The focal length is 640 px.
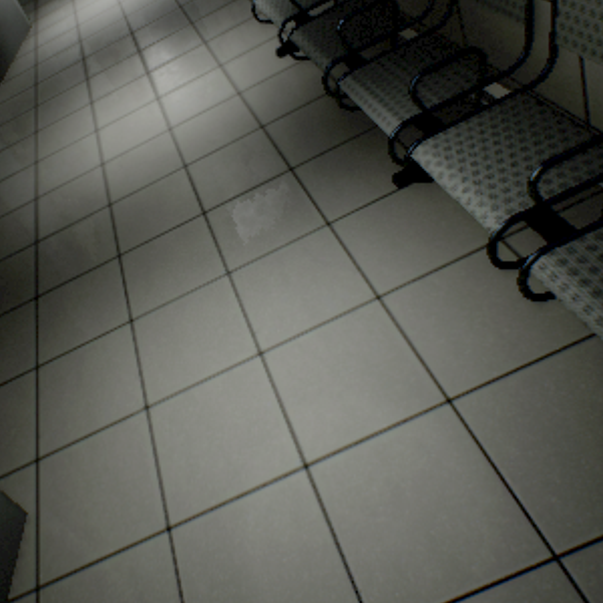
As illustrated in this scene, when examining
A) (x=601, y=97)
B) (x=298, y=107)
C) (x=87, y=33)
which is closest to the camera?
(x=601, y=97)

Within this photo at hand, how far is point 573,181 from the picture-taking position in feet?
6.71

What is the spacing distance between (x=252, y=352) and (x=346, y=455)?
570 millimetres

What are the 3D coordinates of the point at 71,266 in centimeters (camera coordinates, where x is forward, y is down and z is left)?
(335, -19, 125)

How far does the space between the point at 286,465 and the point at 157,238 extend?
1.47 metres

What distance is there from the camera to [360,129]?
3317mm

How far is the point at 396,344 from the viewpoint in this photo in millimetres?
2447

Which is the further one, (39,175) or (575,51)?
(39,175)

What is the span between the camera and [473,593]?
1918 millimetres

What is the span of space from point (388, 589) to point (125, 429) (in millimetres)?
1107

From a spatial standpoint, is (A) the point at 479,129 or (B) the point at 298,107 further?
(B) the point at 298,107

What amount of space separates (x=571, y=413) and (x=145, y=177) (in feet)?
8.20

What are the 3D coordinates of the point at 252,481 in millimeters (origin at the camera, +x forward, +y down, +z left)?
(2273, 576, 187)

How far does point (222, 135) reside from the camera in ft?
12.2

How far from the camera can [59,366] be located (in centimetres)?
288

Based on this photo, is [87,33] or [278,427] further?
[87,33]

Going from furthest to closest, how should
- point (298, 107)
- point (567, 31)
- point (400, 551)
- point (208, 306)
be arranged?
point (298, 107)
point (208, 306)
point (567, 31)
point (400, 551)

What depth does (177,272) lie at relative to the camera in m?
3.05

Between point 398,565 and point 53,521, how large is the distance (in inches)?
48.0

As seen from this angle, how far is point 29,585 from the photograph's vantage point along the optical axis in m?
2.26

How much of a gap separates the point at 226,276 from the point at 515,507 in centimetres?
144

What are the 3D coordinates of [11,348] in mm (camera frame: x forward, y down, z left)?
(3065, 239, 1446)

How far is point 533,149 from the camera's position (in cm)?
218
